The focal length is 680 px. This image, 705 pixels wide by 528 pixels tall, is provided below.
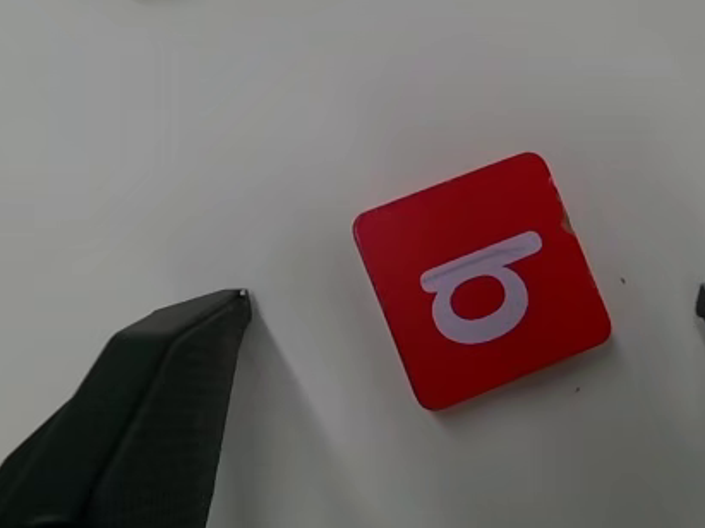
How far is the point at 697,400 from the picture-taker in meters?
0.102

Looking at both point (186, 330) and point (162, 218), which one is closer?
point (186, 330)

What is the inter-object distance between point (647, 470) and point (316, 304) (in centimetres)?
5.7

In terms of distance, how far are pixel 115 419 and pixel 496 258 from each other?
0.179 feet

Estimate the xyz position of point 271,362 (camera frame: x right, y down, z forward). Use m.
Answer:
(-0.012, 0.015, 0.107)

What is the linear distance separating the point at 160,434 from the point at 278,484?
1.51 inches

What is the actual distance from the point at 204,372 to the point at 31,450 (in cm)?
2.3

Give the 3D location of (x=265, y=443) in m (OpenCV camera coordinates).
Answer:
(-0.013, 0.027, 0.106)

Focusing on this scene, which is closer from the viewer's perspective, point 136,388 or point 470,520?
point 136,388

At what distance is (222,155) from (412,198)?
0.034 m

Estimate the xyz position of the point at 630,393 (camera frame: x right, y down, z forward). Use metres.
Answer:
(0.044, 0.020, 0.103)

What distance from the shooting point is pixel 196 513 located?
0.081m

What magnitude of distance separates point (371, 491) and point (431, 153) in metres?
0.054

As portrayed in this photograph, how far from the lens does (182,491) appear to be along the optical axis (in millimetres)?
77

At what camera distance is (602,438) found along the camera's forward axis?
0.336 feet

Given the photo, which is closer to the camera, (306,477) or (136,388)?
(136,388)

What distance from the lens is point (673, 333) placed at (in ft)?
0.340

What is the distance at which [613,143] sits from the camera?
0.109m

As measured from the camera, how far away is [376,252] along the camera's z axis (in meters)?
0.097

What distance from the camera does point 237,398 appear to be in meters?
0.107

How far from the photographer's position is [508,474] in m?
0.103
